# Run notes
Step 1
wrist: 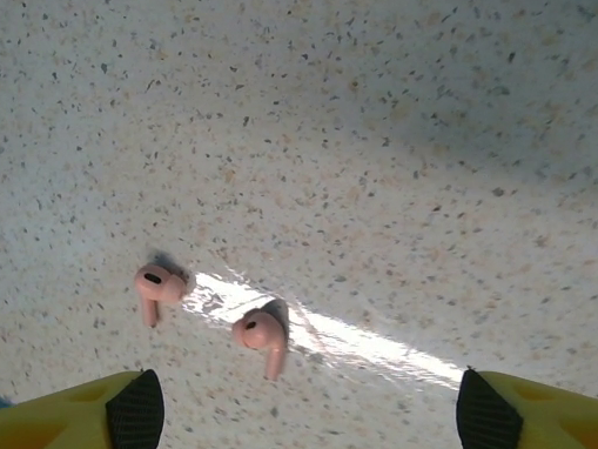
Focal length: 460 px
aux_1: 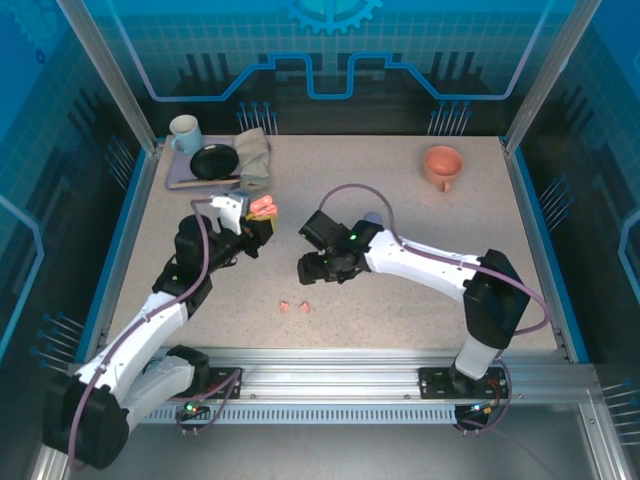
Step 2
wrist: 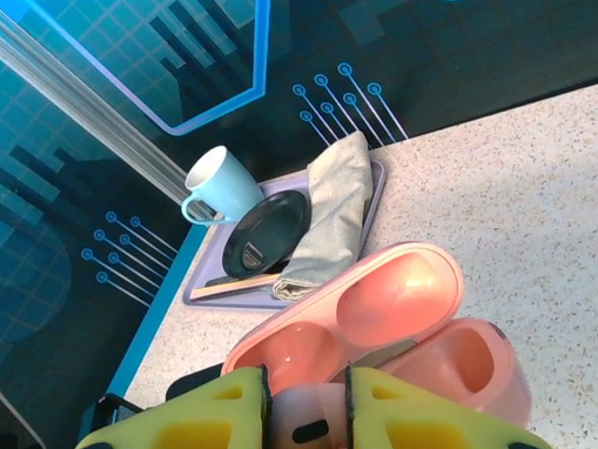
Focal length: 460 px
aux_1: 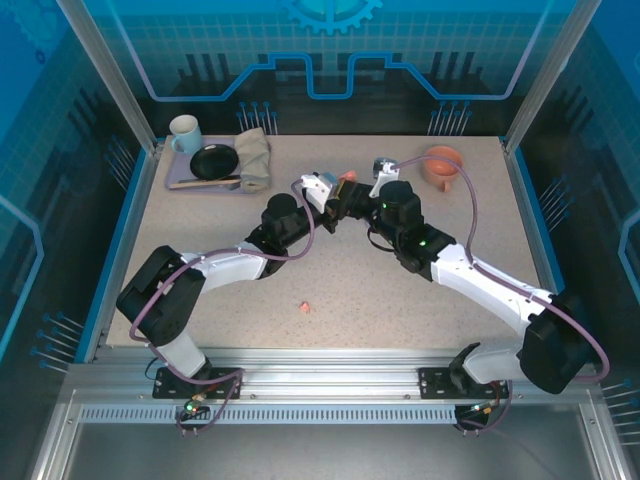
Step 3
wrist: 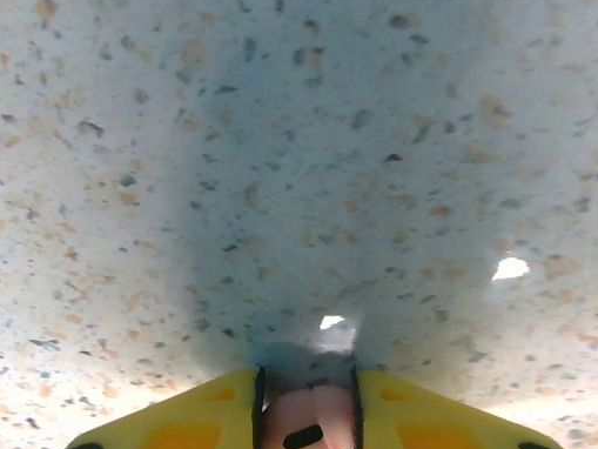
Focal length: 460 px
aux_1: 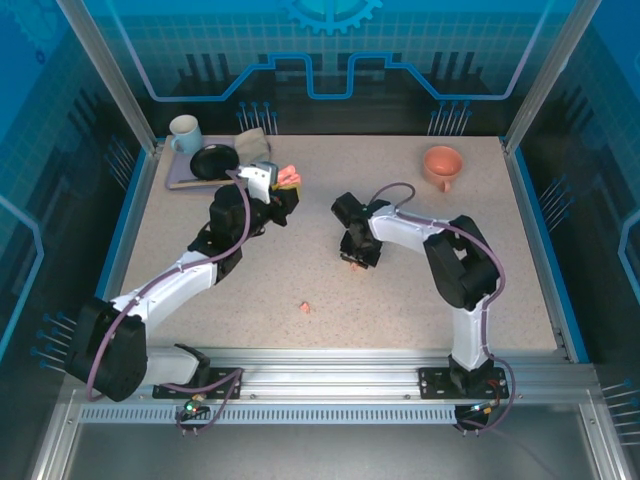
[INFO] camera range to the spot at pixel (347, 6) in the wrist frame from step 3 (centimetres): 7
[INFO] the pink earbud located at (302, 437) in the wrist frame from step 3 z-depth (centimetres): 9
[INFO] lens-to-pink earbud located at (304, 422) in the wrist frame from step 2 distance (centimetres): 8
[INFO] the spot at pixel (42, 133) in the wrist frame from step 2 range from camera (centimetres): 70
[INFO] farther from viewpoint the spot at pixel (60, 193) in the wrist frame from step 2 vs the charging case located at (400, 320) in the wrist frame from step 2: spot at pixel (60, 193) in the wrist frame from step 2
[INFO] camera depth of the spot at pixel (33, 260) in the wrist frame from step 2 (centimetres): 66
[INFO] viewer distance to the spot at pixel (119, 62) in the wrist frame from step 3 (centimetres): 7
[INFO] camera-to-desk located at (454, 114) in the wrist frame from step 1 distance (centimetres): 17
